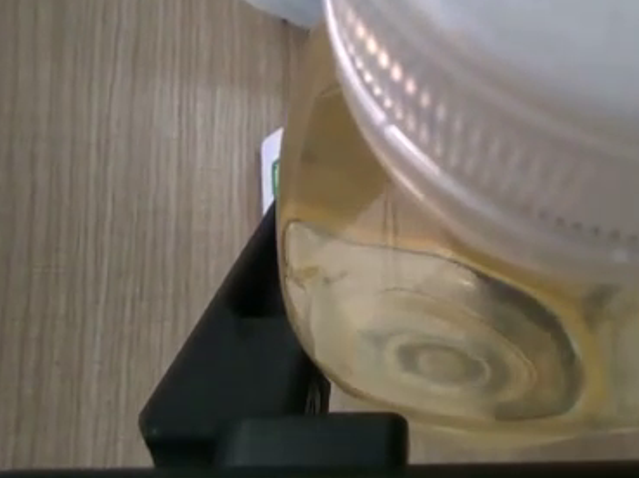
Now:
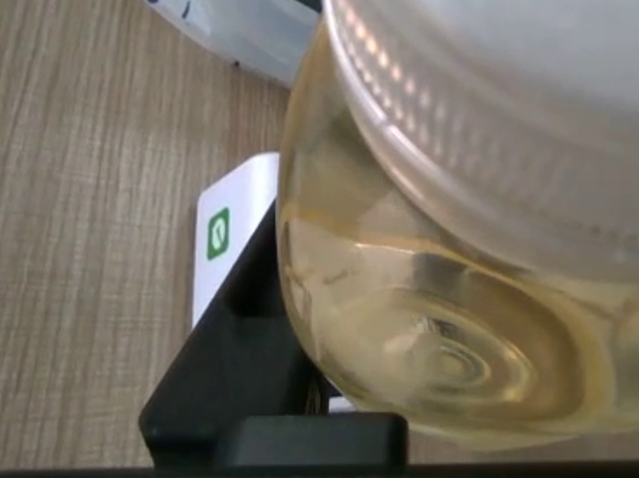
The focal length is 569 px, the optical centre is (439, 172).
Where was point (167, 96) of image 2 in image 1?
[228, 54]
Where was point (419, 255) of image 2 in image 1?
moved
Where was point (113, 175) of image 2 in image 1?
[191, 128]
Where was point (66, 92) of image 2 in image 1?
[147, 59]
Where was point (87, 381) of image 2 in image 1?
[189, 294]
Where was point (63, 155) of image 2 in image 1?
[151, 113]
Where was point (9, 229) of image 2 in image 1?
[118, 177]
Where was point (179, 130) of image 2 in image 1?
[241, 85]
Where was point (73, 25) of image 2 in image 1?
out of view
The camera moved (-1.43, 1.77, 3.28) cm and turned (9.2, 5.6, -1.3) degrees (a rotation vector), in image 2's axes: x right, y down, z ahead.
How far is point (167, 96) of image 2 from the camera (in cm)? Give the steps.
Match in image 1: (228, 54)
Lens distortion: small
With the camera's turn undone = (228, 54) rotated by (-9.2, -5.6, 1.3) degrees = (169, 139)
Disparity in y = 139 - 96 = 43 px
Pixels from centre = 139 - 172 = -33 px
Depth = (focal length · move down - pixels from centre · move ahead) / disparity = (569 · 1.77 - (-33) · 3.28) / 43 = (1007.13 - (-108.24)) / 43 = 1115.37 / 43 = 25.9 cm
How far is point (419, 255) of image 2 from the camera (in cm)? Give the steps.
Match in image 1: it moved, so can't triangulate
Depth by eye ≈ 7.2 cm
